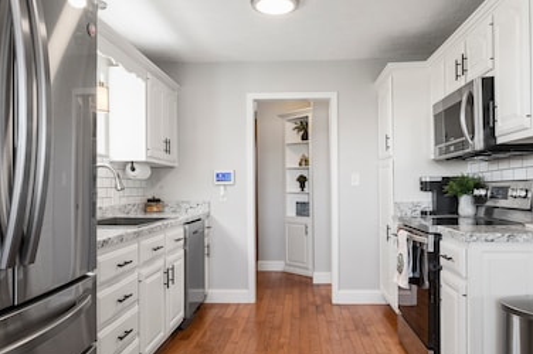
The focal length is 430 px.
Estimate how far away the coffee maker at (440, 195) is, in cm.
343.5
